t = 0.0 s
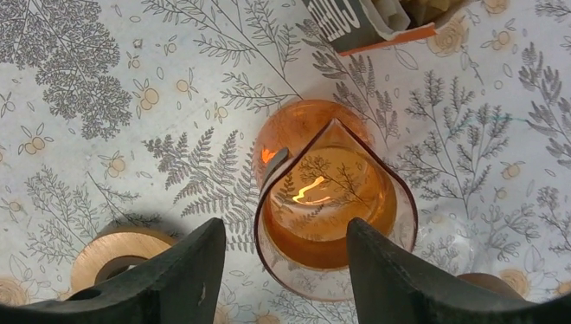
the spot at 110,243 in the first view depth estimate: 0.279 meters
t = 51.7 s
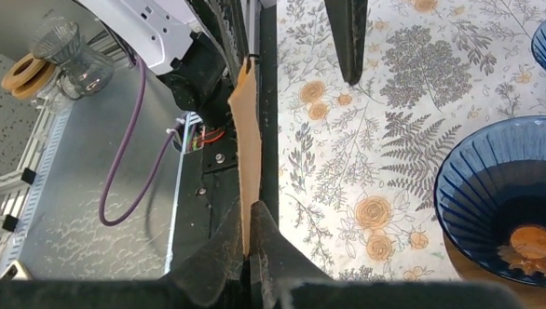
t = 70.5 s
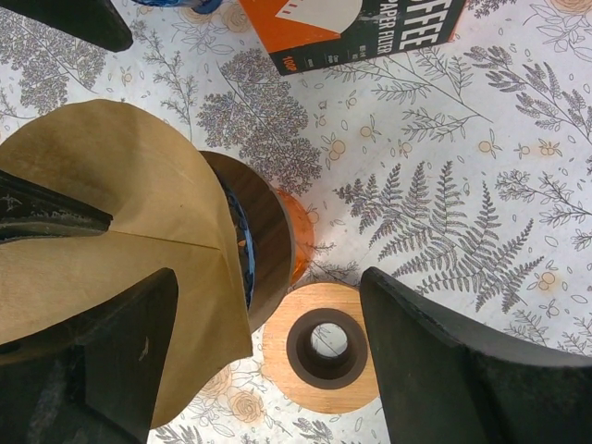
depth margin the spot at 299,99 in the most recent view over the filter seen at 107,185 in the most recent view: 0.193 meters
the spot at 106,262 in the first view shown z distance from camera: 0.282 meters
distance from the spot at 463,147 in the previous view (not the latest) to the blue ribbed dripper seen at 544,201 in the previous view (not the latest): 0.067 meters
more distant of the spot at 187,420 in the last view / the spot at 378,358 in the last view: the spot at 187,420 in the last view
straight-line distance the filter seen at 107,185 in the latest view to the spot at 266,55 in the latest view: 0.239 meters
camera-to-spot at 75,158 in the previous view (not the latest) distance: 0.773 meters
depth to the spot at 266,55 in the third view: 0.337 meters
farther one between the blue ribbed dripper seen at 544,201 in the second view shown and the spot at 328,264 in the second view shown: the spot at 328,264 in the second view shown
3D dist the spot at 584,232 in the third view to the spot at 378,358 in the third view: 0.251 meters
